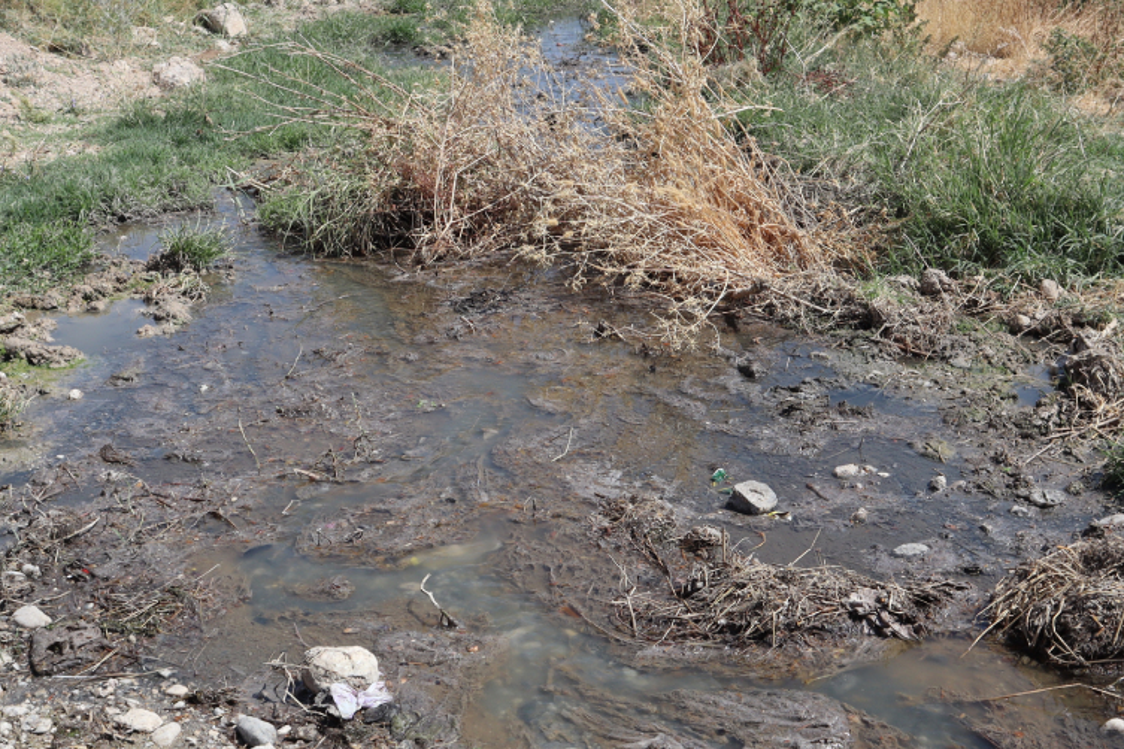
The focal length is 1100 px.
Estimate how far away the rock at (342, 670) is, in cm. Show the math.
Edges: (305, 670), (378, 664)
True size ≈ 21.8 cm
Size in pixels = √((378 - 305)² + (670 - 664)²) = 73 px
Distance = focal length × true size / size in pixels = 1100 × 21.8 / 73 = 328.5 cm
